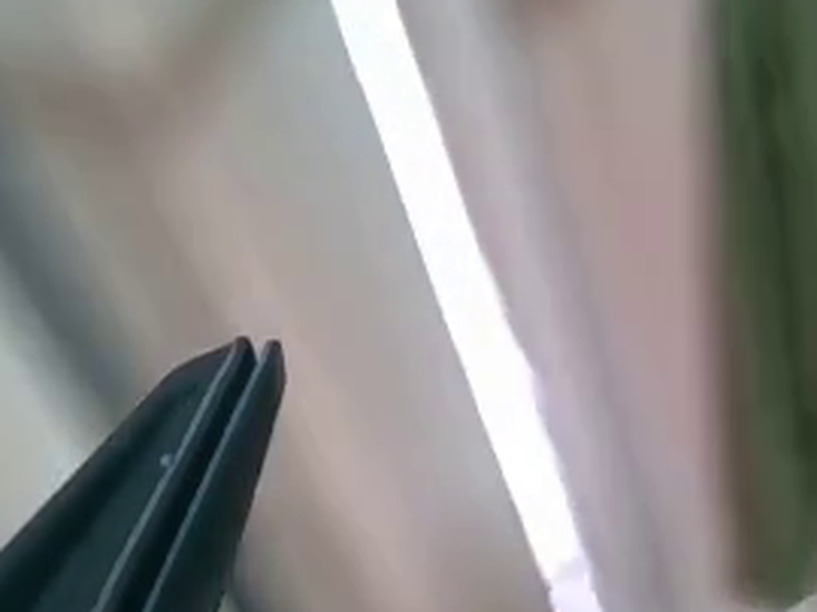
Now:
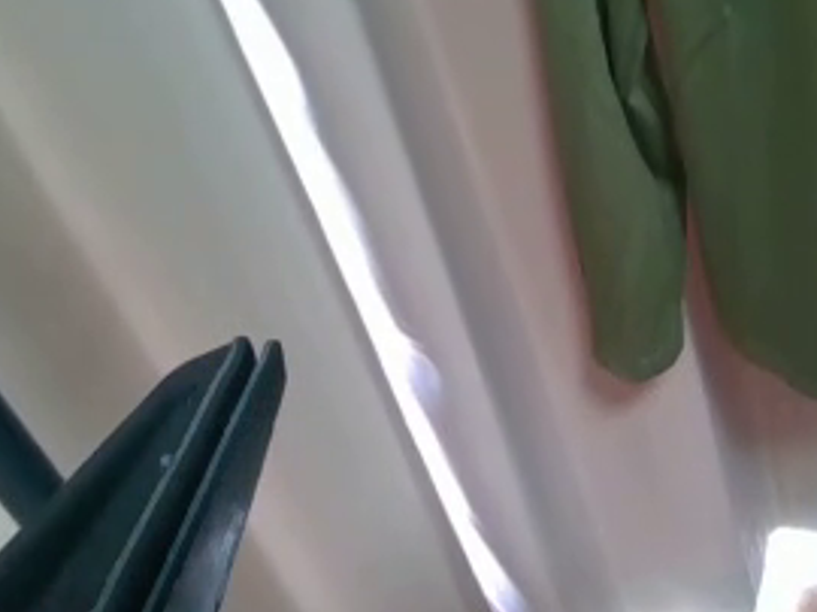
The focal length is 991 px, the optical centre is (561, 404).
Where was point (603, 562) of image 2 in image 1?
out of view
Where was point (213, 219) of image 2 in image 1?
[453, 495]
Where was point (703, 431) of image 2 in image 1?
out of view
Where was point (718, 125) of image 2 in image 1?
out of view
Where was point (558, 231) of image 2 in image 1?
[717, 487]
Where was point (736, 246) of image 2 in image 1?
out of view
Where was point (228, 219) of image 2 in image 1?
[465, 496]
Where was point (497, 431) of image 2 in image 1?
out of view
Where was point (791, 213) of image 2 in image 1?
out of view
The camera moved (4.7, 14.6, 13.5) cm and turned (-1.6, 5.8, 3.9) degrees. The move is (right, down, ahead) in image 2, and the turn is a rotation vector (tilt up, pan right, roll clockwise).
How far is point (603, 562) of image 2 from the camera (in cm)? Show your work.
Match in image 1: out of view, so can't triangulate
Estimated depth ≈ 83.4 cm
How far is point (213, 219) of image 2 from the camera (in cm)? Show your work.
Match in image 1: (453, 495)
Lens distortion: small
Corrected for the turn = (453, 495) rotated by (1.6, -5.8, -3.9) degrees = (356, 479)
Shift in y = 479 − 219 = 260 px
Pixels from centre = 479 − 404 = 75 px
Depth = (focal length × move down − pixels from centre × move ahead) / shift = (991 × 14.6 − 75 × 13.5) / 260 = (14468.6 − 1012.5) / 260 = 13456.1 / 260 = 51.8 cm
